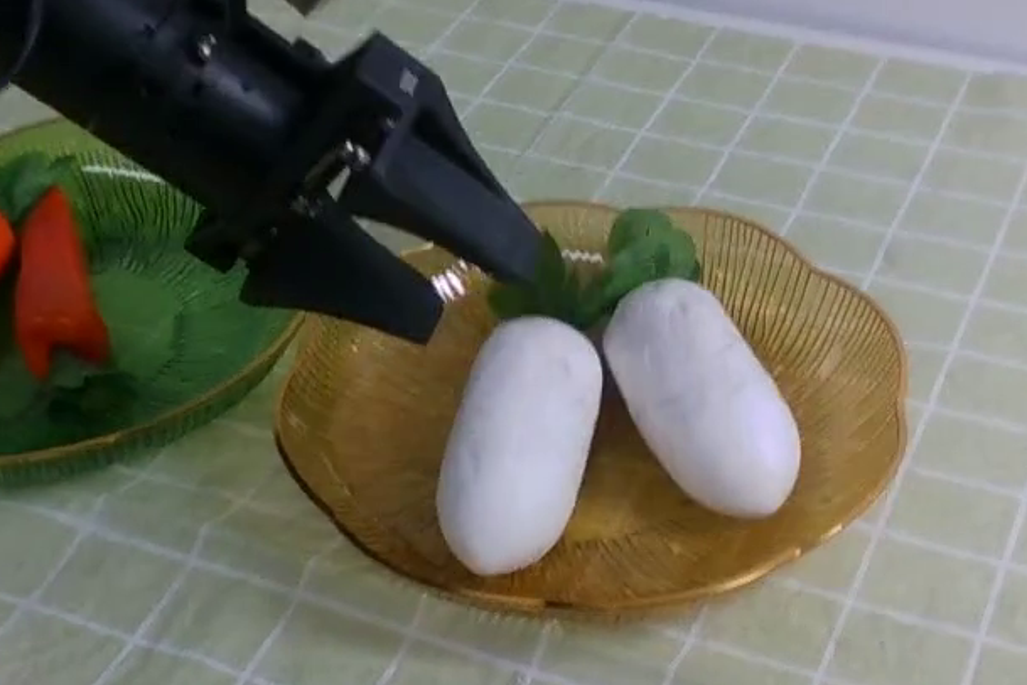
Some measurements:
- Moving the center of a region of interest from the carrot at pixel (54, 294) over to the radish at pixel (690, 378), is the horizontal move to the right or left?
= right
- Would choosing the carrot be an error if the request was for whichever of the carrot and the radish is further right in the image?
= yes
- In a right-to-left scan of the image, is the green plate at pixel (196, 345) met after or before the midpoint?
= after
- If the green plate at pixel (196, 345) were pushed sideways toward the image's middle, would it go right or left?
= right
